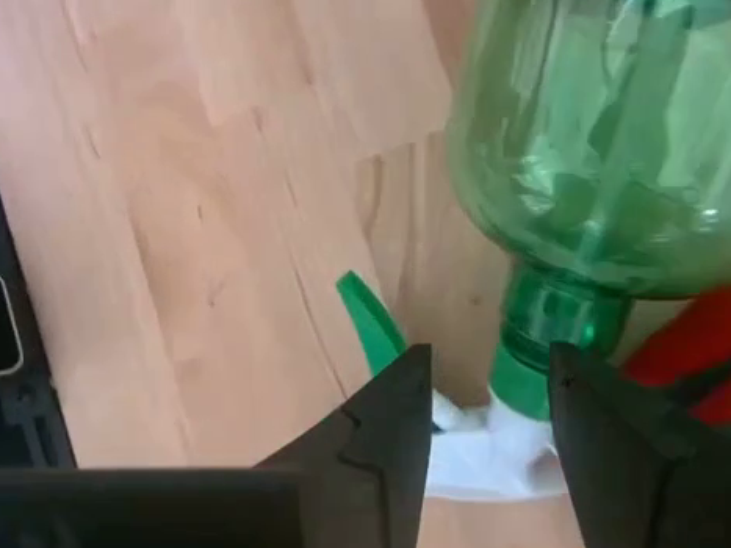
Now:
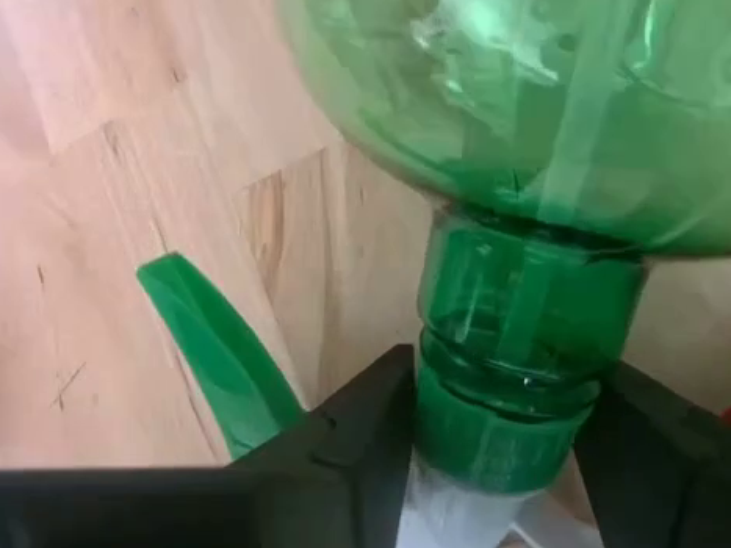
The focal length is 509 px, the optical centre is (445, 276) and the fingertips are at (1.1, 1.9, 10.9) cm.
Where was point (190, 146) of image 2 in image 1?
[315, 129]
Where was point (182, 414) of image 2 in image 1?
[299, 313]
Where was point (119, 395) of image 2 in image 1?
[254, 299]
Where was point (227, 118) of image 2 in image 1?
[344, 113]
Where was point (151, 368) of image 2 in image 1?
[277, 280]
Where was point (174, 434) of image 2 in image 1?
[293, 328]
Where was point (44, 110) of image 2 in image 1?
[207, 94]
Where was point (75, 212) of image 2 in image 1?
[227, 169]
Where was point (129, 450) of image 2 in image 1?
[260, 339]
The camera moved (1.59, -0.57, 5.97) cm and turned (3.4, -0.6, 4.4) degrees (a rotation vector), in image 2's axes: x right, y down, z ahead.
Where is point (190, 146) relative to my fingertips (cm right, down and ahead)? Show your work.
Same point in image 1: (315, 129)
Lens distortion: small
Without the rotation = (315, 129) rotated by (-3.4, 0.6, -4.4) degrees = (313, 171)
Disparity in x = 313 - 190 = 123 px
Pixels from centre = 313 - 445 = -132 px
Depth = (focal length * move right - pixels from centre * move ahead) / disparity = (509 * 1.59 - (-132) * 5.97) / 123 = (809.31 - (-788.04)) / 123 = 1597.35 / 123 = 13.0 cm
Right of the camera = (x - centre x) * depth / focal length = (190 - 445) * 13.0 / 509 = -6.5 cm
Down from the camera = (y - centre y) * depth / focal length = (146 - 276) * 13.0 / 509 = -3.3 cm
From the fingertips = (right, down, depth) - fingertips = (-6.5, -3.3, 13.0) - (1.1, 1.9, 10.9) = (-7.6, -5.2, 2.1) cm
Would closing now pinch that exact spot? no
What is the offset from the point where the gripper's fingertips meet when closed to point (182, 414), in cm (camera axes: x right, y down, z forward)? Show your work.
Same point in image 1: (299, 313)
Lens distortion: small
Without the rotation = (299, 313) rotated by (-3.4, 0.6, -4.4) degrees = (308, 354)
Disparity in x = 308 - 182 = 126 px
Pixels from centre = 308 - 445 = -137 px
Depth = (focal length * move right - pixels from centre * move ahead) / disparity = (509 * 1.59 - (-137) * 5.97) / 126 = (809.31 - (-817.89)) / 126 = 1627.2 / 126 = 12.9 cm
Right of the camera = (x - centre x) * depth / focal length = (182 - 445) * 12.9 / 509 = -6.7 cm
Down from the camera = (y - centre y) * depth / focal length = (414 - 276) * 12.9 / 509 = 3.5 cm
From the fingertips = (right, down, depth) - fingertips = (-6.7, 3.5, 12.9) - (1.1, 1.9, 10.9) = (-7.8, 1.6, 2.0) cm
Would closing now pinch that exact spot? no
